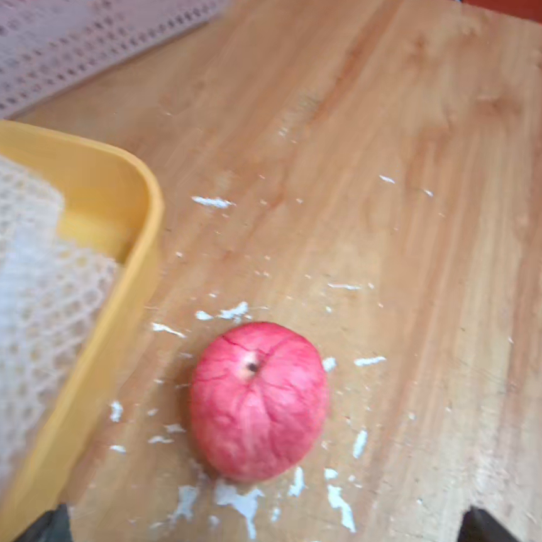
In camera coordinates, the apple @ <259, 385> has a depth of 18.3cm.
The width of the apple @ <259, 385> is 6.2cm.
